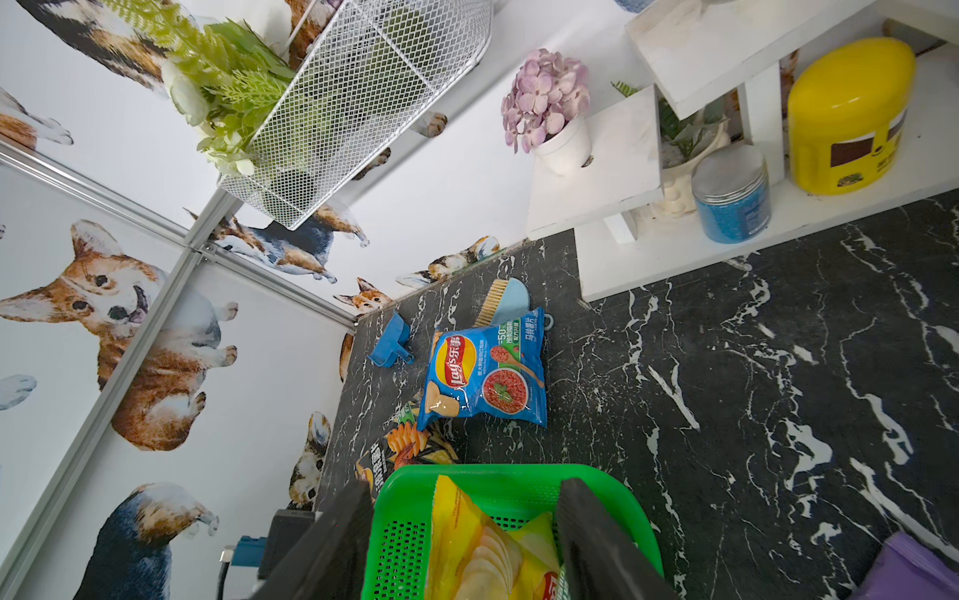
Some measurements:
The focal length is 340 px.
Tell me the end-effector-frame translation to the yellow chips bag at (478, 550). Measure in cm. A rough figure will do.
1 cm to the right / 21 cm down / 10 cm forward
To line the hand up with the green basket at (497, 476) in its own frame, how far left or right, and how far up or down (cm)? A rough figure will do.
4 cm to the right / 25 cm down
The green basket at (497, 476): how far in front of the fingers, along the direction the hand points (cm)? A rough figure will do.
~20 cm
